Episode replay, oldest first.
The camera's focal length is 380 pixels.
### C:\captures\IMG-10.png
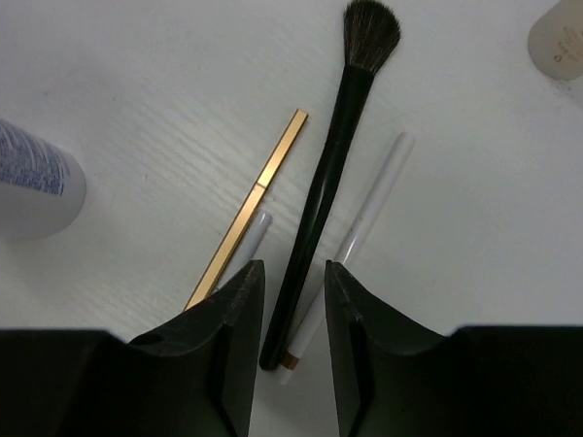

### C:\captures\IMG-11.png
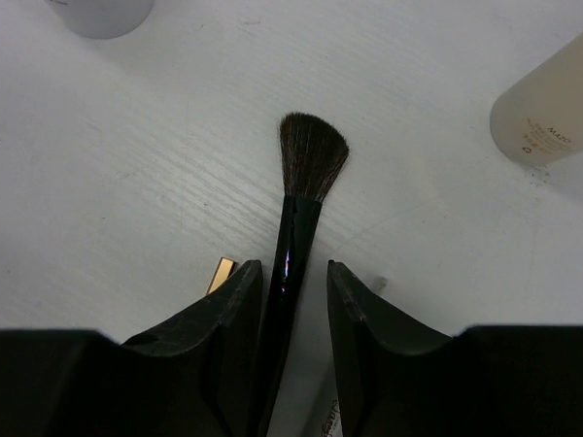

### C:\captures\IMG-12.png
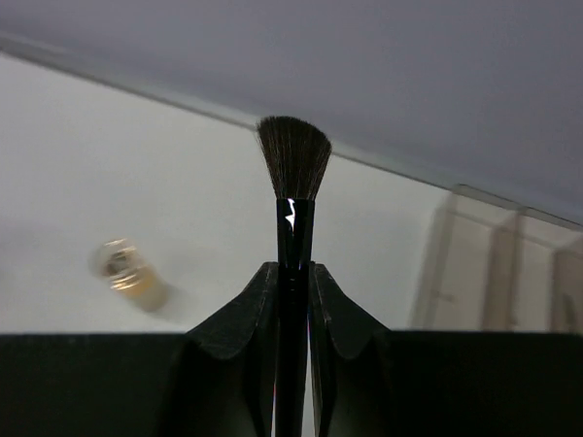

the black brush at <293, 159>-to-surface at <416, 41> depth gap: 23.6 cm
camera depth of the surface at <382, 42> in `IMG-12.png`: 40.2 cm
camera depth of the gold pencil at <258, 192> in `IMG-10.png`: 17.1 cm
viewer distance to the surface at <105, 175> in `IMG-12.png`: 45.8 cm
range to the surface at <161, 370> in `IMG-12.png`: 3.3 cm
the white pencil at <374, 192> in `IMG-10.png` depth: 17.8 cm
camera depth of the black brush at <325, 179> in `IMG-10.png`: 17.1 cm
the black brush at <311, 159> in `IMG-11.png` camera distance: 15.4 cm
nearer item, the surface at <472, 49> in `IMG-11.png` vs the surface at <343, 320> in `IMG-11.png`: the surface at <343, 320> in `IMG-11.png`
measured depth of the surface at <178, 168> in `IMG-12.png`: 47.1 cm
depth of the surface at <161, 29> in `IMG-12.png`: 50.9 cm
